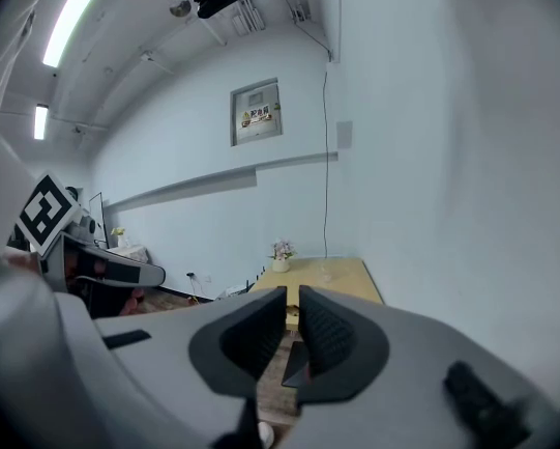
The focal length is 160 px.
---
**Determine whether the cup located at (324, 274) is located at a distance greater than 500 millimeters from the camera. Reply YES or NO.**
YES.

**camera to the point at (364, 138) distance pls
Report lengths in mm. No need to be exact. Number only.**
637

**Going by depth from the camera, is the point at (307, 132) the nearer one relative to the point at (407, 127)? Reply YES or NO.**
NO.

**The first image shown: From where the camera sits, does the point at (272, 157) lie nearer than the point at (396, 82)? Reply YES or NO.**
NO.

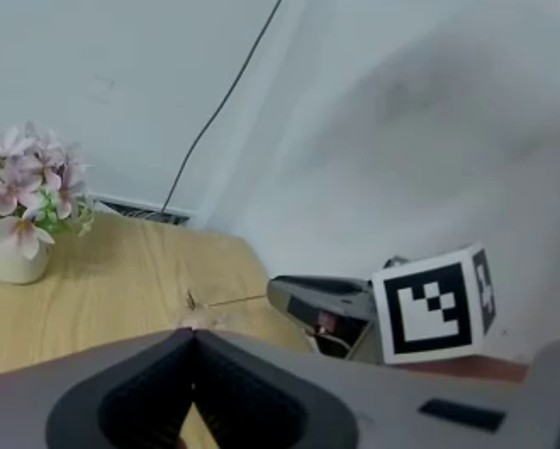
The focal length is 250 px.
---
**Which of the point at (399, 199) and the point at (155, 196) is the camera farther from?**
point at (155, 196)

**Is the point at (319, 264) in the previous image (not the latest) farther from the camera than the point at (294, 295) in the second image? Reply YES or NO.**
YES.

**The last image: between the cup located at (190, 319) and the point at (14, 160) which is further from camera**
cup located at (190, 319)

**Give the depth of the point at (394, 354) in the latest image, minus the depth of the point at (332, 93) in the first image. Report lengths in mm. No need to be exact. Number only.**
-636

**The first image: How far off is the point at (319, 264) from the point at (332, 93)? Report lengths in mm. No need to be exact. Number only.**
1171

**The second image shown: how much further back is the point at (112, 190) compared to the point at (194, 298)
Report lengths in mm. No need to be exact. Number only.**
130

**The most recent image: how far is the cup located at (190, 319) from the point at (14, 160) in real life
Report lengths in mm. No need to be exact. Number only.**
338

